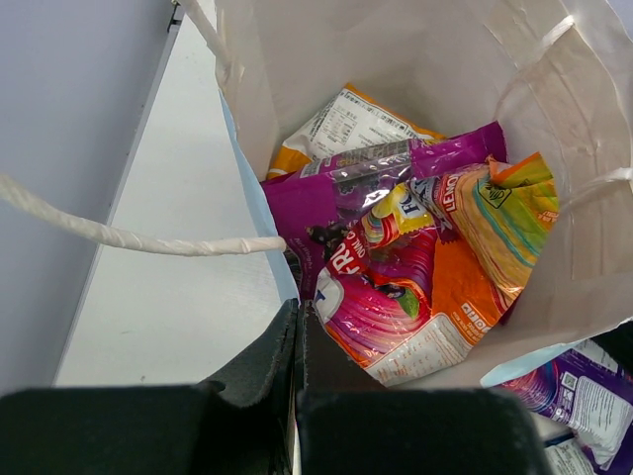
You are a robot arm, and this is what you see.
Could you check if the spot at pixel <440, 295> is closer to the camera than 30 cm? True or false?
true
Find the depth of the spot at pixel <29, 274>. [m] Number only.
0.359
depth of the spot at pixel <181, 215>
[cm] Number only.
40.1
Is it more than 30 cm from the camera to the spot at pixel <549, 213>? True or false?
false
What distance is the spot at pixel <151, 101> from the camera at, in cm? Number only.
43.4
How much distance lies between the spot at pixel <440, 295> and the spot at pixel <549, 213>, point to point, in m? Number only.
0.066
